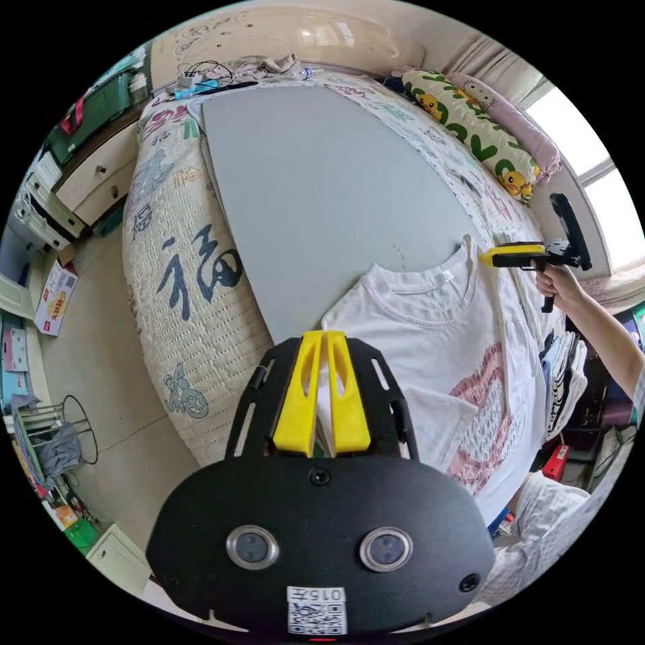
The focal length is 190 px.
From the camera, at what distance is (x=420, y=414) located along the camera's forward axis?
0.231m

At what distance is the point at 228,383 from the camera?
0.209 m

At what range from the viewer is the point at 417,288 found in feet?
0.852

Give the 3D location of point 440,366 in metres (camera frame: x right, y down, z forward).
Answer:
(0.176, 0.056, 0.250)

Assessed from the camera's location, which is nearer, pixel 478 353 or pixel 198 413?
pixel 198 413

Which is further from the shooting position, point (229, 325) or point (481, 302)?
point (481, 302)

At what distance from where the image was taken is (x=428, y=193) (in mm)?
316

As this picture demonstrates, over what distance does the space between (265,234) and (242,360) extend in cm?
16.4

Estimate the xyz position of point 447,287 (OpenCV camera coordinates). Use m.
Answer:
(0.208, -0.070, 0.275)

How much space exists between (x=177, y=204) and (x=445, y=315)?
1.589 feet

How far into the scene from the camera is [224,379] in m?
0.208

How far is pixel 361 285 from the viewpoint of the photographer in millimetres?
239

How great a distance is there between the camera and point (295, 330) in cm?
21.4

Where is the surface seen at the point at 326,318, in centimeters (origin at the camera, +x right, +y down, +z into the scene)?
(0.3, -1.2, 22.2)

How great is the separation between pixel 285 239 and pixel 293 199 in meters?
0.076

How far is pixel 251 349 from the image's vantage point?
218 mm

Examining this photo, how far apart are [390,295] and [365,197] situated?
7.07 inches

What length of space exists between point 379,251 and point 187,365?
309 millimetres

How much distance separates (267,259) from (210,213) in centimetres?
13.9

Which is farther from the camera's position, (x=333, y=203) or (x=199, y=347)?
(x=333, y=203)

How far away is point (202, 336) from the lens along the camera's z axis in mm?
210
